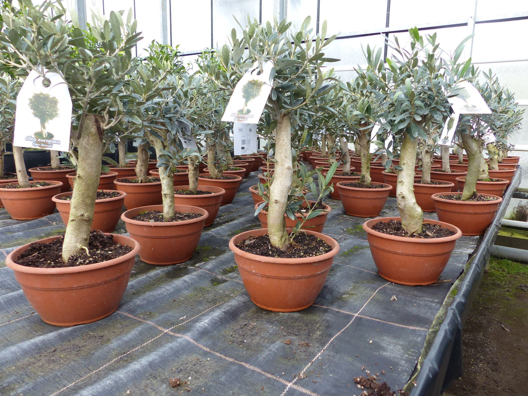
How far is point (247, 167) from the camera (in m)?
2.776
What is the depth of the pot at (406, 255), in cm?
99.2
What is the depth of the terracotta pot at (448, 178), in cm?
229.0
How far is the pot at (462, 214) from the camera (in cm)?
164.5
